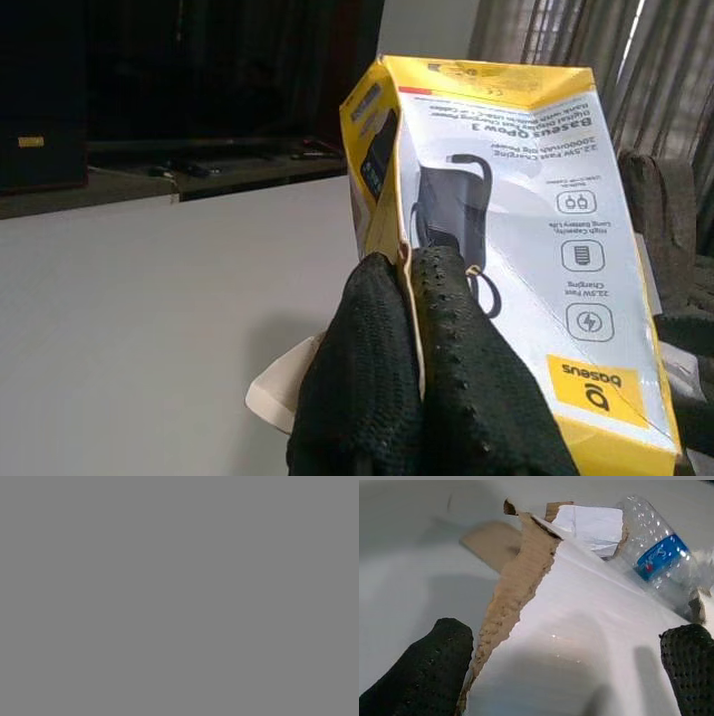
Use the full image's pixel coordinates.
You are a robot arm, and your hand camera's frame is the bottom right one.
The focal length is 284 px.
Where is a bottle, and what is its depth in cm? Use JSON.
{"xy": [653, 551], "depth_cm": 28.7}
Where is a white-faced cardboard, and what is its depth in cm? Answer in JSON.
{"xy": [583, 656], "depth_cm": 11.4}
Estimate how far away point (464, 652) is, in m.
0.09
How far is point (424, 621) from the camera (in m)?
0.17
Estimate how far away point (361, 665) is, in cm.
13.8
